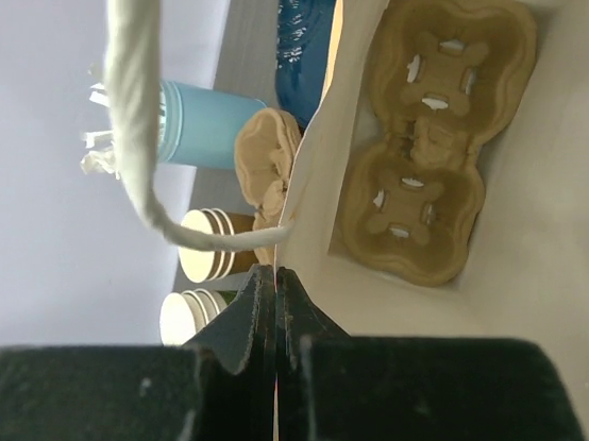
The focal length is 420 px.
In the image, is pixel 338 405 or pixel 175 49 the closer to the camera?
pixel 338 405

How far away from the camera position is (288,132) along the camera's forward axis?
0.464 m

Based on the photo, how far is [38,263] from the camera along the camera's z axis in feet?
2.226

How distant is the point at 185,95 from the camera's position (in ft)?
1.648

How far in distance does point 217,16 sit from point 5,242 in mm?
502

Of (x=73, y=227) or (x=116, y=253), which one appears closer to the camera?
(x=73, y=227)

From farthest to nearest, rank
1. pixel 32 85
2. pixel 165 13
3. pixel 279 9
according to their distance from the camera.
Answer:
pixel 165 13 → pixel 32 85 → pixel 279 9

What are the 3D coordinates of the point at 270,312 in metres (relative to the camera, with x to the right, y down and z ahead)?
(-0.006, 0.022, 0.100)

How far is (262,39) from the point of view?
59.7cm

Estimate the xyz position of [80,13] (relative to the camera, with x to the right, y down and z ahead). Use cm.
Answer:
(-30.5, -29.6, 58.3)

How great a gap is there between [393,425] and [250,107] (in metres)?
0.565

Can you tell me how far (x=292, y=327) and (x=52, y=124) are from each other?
661 millimetres

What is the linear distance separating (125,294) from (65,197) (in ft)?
0.759

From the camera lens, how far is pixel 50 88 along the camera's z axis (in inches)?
23.47

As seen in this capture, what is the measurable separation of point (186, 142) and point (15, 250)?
0.374 m

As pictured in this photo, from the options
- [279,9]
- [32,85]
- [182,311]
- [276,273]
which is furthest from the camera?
[32,85]

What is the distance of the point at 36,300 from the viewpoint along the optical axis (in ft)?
2.295

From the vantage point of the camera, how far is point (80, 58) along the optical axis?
0.605 meters

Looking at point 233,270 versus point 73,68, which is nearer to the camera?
point 233,270

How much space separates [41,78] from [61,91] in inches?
1.18

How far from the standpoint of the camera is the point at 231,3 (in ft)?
2.180

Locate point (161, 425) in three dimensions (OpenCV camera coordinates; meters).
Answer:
(-0.010, 0.015, 0.030)

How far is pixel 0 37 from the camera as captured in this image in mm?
541
